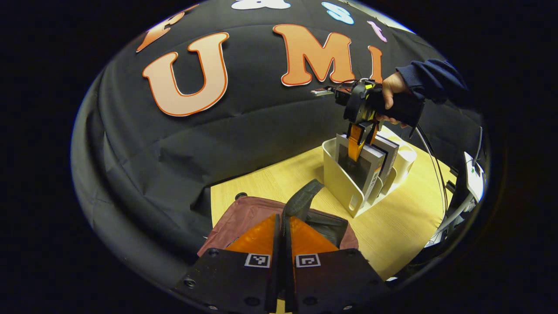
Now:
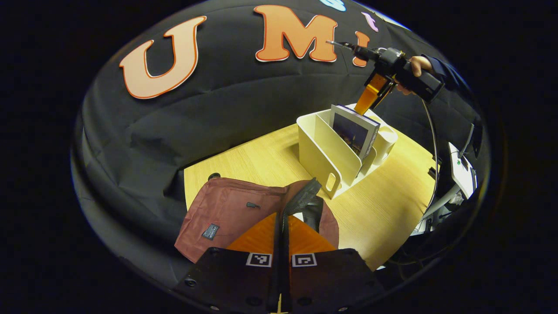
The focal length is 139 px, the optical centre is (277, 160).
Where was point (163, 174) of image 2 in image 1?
[190, 189]
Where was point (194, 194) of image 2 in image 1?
[222, 211]
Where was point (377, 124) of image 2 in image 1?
[396, 145]
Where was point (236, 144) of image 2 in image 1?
[263, 165]
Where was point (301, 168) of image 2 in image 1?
[326, 189]
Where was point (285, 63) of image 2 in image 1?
[309, 87]
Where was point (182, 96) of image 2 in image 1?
[213, 118]
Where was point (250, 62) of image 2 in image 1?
[277, 86]
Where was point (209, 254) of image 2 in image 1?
on the gripper
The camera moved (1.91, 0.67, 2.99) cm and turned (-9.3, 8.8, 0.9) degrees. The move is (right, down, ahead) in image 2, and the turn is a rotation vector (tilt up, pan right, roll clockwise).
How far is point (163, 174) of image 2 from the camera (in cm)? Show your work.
Same point in image 1: (190, 189)
Lens distortion: too large to triangulate
Estimated depth ≈ 44.5 cm
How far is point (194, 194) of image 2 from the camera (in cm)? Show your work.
Same point in image 1: (222, 211)
Lens distortion: too large to triangulate
Estimated depth ≈ 48.2 cm
